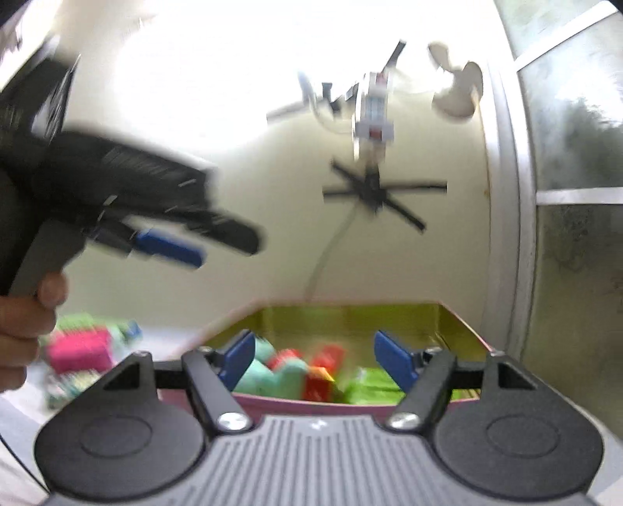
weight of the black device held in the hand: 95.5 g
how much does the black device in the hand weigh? it weighs 95.5 g.
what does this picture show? a gripper's view of an open box with colorful items inside, with a hand holding another black gripper-like device on the left and a black stand with a device on it behind the box.
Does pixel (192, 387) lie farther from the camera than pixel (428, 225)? No.
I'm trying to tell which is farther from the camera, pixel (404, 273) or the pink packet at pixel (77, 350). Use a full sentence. Between the pink packet at pixel (77, 350) and pixel (404, 273), the one that lies farther from the camera is pixel (404, 273).
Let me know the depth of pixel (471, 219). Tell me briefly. The camera sees pixel (471, 219) at a depth of 47.4 centimetres.
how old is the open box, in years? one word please unknown
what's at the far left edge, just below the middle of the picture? it's a person's hand holding a black device.
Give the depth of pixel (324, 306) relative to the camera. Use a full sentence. In this image, the depth of pixel (324, 306) is roughly 45.2 centimetres.
